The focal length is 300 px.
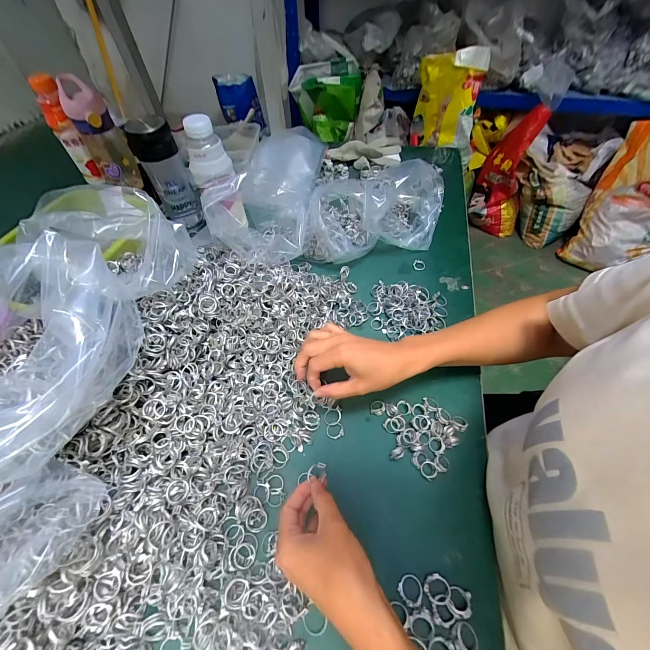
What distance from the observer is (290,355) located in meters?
0.412

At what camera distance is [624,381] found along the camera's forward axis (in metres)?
0.191

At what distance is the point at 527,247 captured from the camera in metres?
1.621

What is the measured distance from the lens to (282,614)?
0.261m

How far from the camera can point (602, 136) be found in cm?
155.7

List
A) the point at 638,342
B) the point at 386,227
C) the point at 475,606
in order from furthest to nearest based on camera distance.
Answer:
the point at 386,227
the point at 475,606
the point at 638,342

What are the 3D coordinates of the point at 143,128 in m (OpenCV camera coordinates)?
(-0.284, -0.308, 0.469)

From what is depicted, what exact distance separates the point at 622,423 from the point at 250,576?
32.6cm

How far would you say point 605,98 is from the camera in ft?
4.372

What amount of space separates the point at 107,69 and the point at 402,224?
212.4cm

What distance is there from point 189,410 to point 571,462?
13.74 inches

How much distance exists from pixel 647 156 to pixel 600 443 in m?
1.775

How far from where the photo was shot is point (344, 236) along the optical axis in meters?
0.521

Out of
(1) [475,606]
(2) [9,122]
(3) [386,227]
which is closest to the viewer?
(1) [475,606]

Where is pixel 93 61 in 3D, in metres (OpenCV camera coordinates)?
(-1.310, -1.492, 1.694)

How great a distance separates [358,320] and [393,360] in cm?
14.4

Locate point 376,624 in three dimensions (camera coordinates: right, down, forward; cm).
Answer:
(3.4, 19.9, 20.0)

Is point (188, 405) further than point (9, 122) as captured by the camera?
No

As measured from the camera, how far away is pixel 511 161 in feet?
4.437

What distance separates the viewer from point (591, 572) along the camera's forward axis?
0.163m

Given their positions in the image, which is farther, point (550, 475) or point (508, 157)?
point (508, 157)

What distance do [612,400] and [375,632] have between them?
216 millimetres
